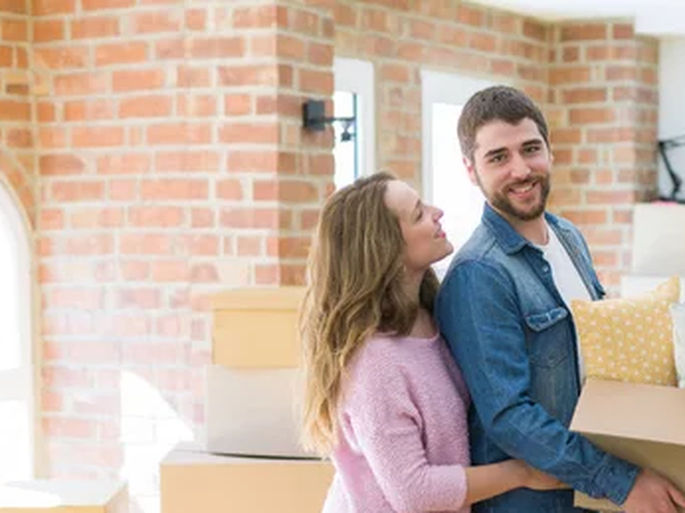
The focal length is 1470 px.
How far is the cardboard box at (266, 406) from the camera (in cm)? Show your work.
Edge pixels: (204, 411), (302, 411)
True size ≈ 23.8 cm
Size in the image = 302 - 204 = 98 px
Distance = focal length * true size / size in the image = 1470 * 23.8 / 98 = 357.0 cm
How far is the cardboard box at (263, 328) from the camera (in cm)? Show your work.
Edge pixels: (210, 327), (300, 327)
True size ≈ 21.5 cm
Size in the image = 300 - 210 = 90 px
Distance = focal length * true size / size in the image = 1470 * 21.5 / 90 = 351.2 cm
